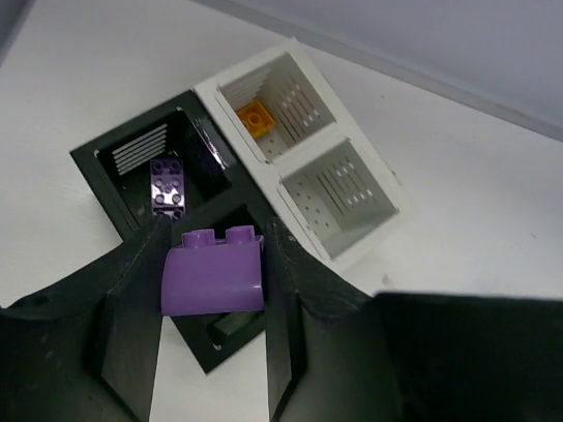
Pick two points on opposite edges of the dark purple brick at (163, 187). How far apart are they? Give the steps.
True size ≈ 3.1 cm
Edge pixels: (151, 188), (183, 187)
Size in the image = √((183 - 151)² + (188 - 187)²) = 32 px
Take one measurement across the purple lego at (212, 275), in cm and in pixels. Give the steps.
True size ≈ 2.9 cm
Edge pixels: (209, 228), (215, 313)
Size in the image = √((215 - 209)² + (313 - 228)²) = 85 px
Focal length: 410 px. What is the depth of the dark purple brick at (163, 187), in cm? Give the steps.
Distance from the camera = focal length × true size / size in the image = 410 × 3.1 / 32 = 39.7 cm
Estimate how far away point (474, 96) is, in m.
0.544
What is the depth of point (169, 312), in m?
0.126
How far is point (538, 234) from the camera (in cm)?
49.9
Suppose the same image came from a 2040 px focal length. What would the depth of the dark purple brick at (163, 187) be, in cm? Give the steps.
Distance from the camera = focal length × true size / size in the image = 2040 × 3.1 / 32 = 197.6 cm
